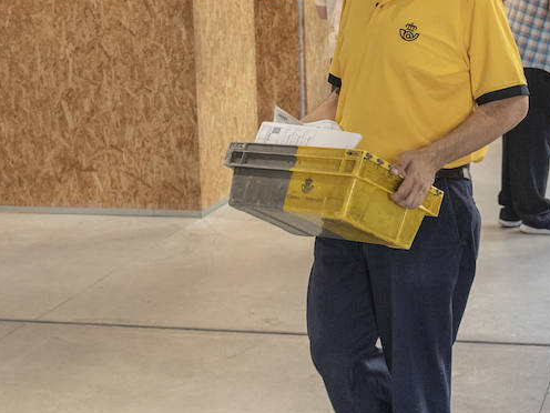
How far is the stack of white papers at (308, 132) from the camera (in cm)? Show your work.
Opposite edges: (257, 131), (362, 137)
Real size ≈ 21.8 cm
Size in the image = √((362 − 257)² + (137 − 131)²) = 105 px
Focal length ≈ 1210 px
Depth = focal length × real size / size in the image = 1210 × 21.8 / 105 = 251.2 cm
